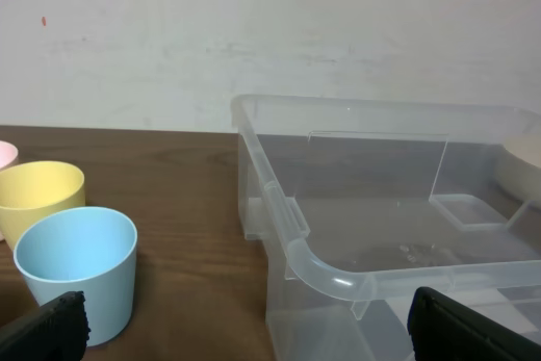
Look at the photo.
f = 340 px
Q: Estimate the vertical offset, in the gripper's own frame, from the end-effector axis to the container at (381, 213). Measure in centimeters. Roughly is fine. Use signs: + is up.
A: -15
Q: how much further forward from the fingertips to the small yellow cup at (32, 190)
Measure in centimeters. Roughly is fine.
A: 21
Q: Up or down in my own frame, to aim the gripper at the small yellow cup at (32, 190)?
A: down
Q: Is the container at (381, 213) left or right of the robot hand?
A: right
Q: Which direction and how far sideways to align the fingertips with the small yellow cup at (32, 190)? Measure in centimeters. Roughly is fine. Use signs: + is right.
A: -19
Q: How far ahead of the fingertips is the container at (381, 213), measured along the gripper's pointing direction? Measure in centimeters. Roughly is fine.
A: 31
